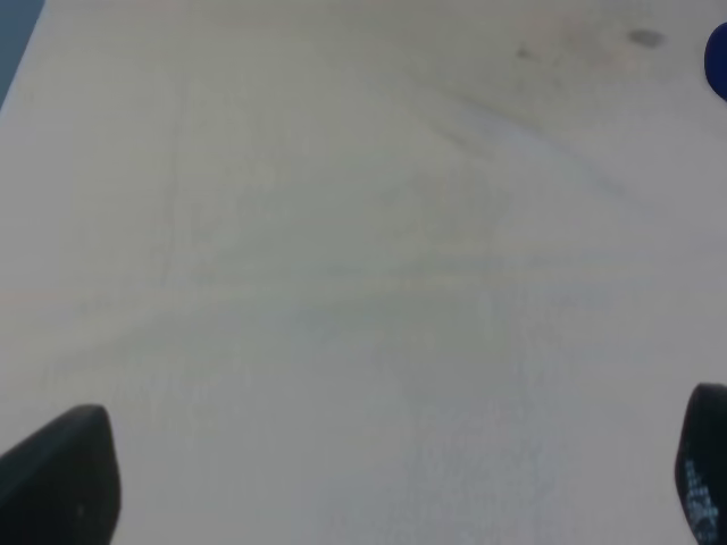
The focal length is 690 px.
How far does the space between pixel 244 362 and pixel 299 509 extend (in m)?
0.085

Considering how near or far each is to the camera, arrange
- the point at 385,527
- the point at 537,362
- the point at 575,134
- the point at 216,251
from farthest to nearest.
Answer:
the point at 575,134 → the point at 216,251 → the point at 537,362 → the point at 385,527

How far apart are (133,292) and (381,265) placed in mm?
146

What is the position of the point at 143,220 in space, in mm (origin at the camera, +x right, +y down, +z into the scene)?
(-136, -30, 433)

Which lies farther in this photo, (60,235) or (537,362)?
(60,235)

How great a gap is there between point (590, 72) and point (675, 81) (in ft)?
0.192

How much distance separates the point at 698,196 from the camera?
1.432 ft

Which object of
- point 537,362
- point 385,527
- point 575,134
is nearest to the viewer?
point 385,527

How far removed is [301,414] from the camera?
36.5 centimetres

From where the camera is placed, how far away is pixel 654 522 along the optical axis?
33.4cm

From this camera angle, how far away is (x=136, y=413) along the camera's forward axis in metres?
0.367

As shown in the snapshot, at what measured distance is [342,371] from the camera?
378 millimetres

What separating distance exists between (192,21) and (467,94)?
219 millimetres

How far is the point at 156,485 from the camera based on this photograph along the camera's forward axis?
0.347 metres

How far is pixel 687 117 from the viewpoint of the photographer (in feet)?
1.547

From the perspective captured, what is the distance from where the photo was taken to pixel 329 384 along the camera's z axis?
0.374 meters

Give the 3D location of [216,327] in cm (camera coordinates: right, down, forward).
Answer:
(-8.3, 3.3, 39.3)

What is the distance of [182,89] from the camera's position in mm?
494

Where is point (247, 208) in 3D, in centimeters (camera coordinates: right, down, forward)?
(-7.3, -3.9, 43.8)

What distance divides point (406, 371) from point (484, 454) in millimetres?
59

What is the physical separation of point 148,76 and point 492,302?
0.971 ft

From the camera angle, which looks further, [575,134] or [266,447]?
[575,134]
